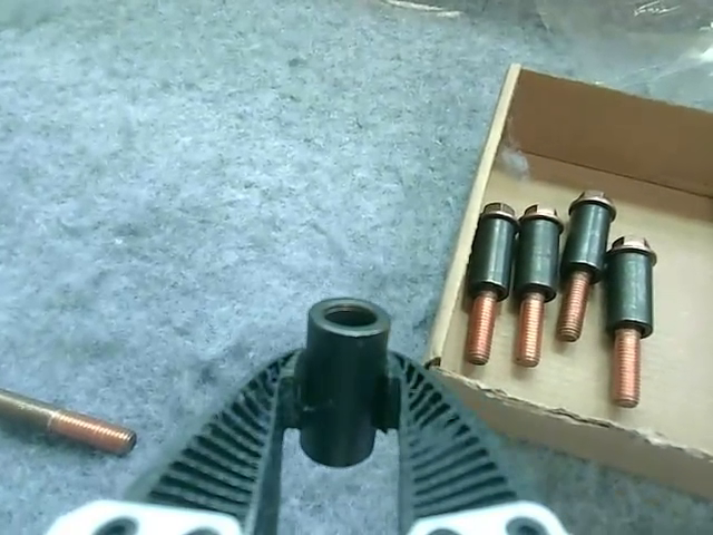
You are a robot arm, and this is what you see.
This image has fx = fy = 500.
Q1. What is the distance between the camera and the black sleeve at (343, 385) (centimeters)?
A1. About 11.4 cm

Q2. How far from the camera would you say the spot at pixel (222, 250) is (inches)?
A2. About 9.0 in

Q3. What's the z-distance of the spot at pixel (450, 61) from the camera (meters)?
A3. About 0.307 m

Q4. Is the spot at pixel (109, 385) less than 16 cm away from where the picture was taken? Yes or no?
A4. No

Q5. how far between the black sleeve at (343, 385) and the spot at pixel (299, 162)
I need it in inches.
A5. About 6.7 in

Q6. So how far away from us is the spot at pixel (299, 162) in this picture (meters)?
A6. About 0.260 m

